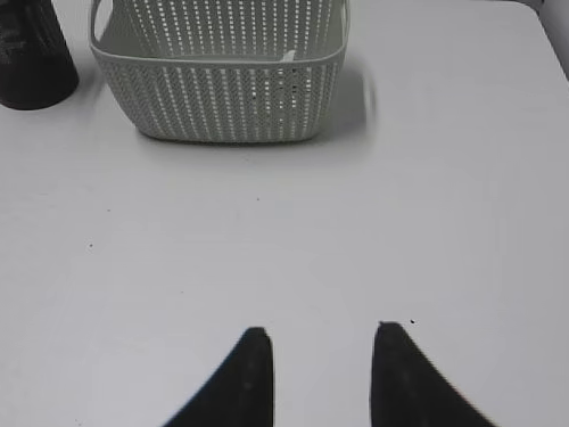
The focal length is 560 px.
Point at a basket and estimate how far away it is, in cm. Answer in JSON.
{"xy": [221, 96], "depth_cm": 43.7}
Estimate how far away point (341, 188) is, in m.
0.461
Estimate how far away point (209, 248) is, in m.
0.417
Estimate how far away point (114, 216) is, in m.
0.435
